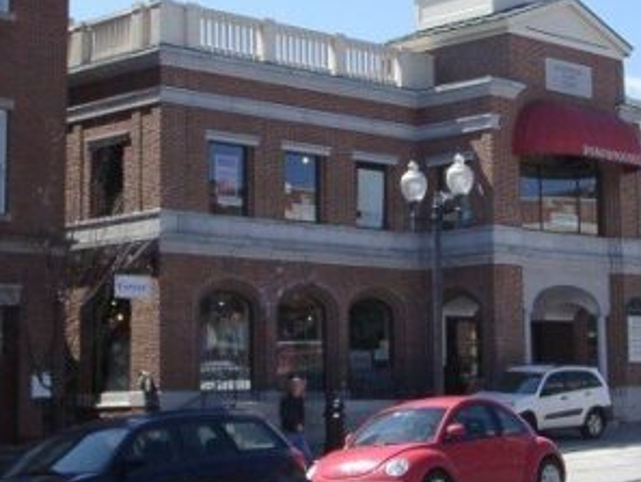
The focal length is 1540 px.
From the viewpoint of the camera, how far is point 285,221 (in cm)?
3476

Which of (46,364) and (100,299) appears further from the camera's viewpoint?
(100,299)

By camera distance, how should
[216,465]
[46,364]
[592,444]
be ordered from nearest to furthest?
1. [216,465]
2. [46,364]
3. [592,444]

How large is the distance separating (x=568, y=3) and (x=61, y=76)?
1484cm

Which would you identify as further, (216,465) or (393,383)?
(393,383)

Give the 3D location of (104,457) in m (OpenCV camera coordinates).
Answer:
(-2.11, 2.11, 15.45)

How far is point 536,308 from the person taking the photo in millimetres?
38613

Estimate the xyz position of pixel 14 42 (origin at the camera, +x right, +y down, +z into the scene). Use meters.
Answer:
(-5.63, -3.66, 28.69)

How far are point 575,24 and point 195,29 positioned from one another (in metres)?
10.7

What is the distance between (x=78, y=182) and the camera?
34.8m

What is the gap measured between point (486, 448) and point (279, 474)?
133 inches

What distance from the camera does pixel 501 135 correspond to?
36.6 m

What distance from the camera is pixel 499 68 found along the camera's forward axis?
37.1m

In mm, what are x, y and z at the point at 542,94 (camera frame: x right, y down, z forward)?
(5520, -3644, 37909)

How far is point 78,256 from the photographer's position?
107ft

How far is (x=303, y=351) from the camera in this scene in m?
35.3

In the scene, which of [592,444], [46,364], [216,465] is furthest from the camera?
[592,444]

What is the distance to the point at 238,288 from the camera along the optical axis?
33842 millimetres

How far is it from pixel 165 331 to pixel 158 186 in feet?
9.89

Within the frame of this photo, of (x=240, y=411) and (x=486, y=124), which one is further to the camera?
(x=486, y=124)

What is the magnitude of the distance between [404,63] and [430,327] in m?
6.52

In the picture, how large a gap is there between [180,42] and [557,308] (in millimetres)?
12950

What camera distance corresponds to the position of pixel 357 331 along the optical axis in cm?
3671
